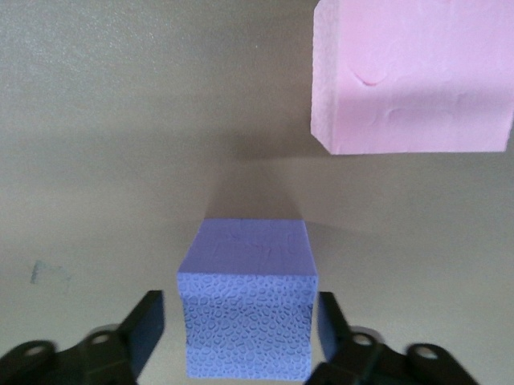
Question: Is the pink block @ [413, 76]'s center x pixel coordinate greater than the purple block @ [246, 276]'s?
a) no
b) yes
Answer: b) yes

Question: Using top-left origin pixel coordinates, which of the pink block @ [413, 76] or the purple block @ [246, 276] has the maximum vertical coordinate?
a) the purple block
b) the pink block
Answer: a) the purple block

Question: Which piece, left or right, would the pink block @ [413, 76] land in if the picture were sliced top to bottom at a point between the pink block @ [413, 76] and the purple block @ [246, 276]?
a) right
b) left
Answer: a) right

